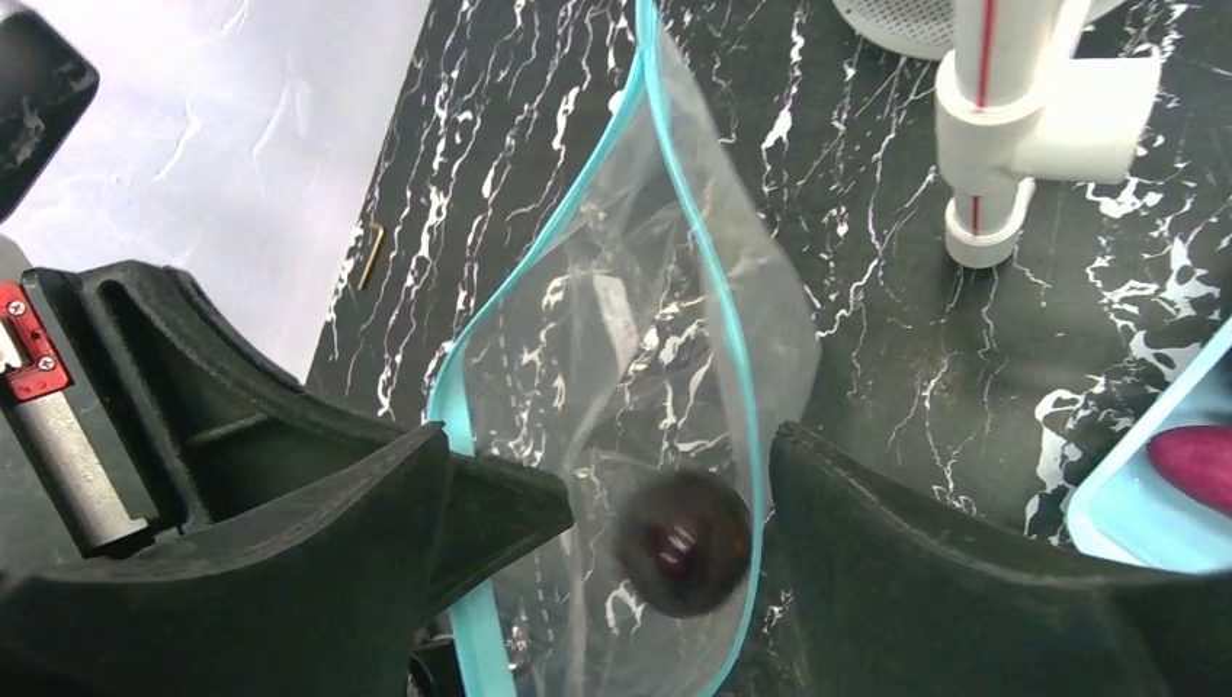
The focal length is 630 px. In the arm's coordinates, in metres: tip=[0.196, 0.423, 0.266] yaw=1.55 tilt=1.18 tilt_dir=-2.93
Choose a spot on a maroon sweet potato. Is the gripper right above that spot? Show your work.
Maroon sweet potato: at (1192, 449)
Going straight down, the gripper lands at: (824, 479)
Error right in the picture ≈ 0.157 m
Error up in the picture ≈ 0.005 m
Picture right, in the arm's axes = (cos(yaw), sin(yaw)) = (cos(1.55), sin(1.55)) = (0.021, 1.000)
Picture up, in the arm's axes = (-sin(yaw), cos(yaw)) = (-1.000, 0.021)
Move = error right × picture right + error up × picture up = 0.157 × (0.021, 1.000) + 0.005 × (-1.000, 0.021) = (-0.002, 0.157) m
Goal = tip + move = (0.196, 0.423) + (-0.002, 0.157) = (0.194, 0.580) m
Length of the move = √((-0.002)² + 0.157²) = 0.157 m
Lined up (within 0.02 m)? 0.157 ≥ 0.02, so no
